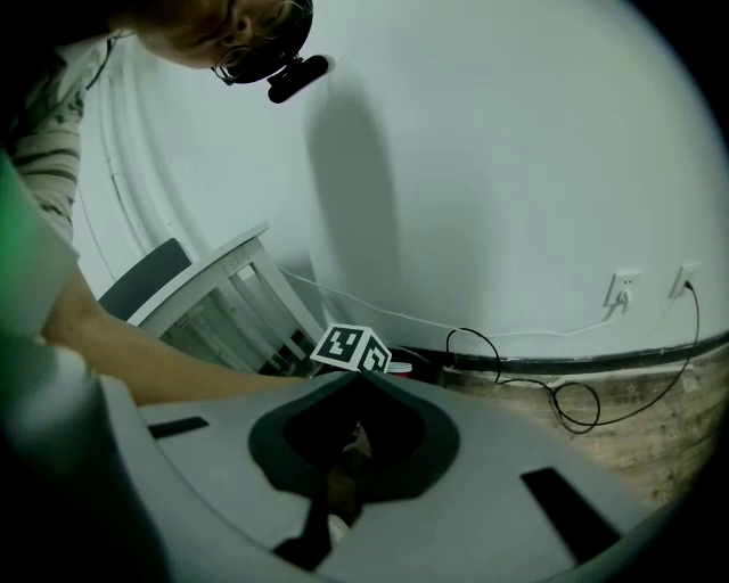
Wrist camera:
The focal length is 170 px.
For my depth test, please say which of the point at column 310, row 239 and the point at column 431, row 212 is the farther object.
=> the point at column 310, row 239
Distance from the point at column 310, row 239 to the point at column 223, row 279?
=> 11.4 inches
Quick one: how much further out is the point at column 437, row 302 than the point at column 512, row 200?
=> 9.0 inches
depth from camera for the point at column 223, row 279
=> 13.9 inches
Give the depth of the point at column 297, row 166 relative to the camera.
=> 15.4 inches
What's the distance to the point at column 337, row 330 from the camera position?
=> 9.5 inches
